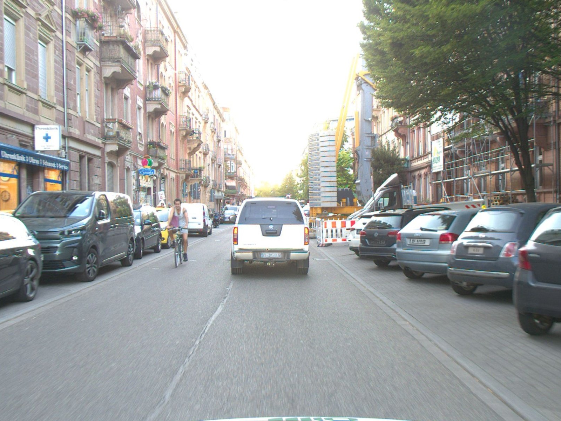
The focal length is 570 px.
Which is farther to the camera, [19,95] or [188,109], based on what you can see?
[188,109]

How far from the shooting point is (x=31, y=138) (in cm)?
1848

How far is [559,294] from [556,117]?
66.1 feet

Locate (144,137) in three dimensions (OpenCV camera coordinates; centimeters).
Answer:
(-841, -434, 3518)

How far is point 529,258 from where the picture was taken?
643 centimetres

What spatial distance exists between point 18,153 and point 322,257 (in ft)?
32.3

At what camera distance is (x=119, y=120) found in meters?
26.9

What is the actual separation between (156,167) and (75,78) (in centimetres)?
1604

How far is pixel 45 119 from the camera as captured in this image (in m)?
19.5

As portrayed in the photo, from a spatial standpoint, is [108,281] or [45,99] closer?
[108,281]

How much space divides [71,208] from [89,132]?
414 inches

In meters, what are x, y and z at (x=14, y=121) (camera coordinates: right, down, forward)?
(-8.11, -2.60, 17.28)

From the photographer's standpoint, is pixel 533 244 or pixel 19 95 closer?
pixel 533 244

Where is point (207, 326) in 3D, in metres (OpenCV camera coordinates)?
(-0.95, 1.42, 7.32)

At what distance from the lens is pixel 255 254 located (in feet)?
40.7

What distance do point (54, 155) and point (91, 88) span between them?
5.26m

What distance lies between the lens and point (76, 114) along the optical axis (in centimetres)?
2251

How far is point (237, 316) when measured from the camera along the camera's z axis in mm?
7938

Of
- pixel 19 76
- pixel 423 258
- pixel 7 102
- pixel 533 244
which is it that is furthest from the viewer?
pixel 19 76

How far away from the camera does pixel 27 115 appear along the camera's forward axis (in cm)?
1806

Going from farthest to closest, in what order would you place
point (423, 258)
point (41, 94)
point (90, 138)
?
1. point (90, 138)
2. point (41, 94)
3. point (423, 258)

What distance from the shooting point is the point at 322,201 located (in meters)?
32.2

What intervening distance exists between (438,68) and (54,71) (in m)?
14.3
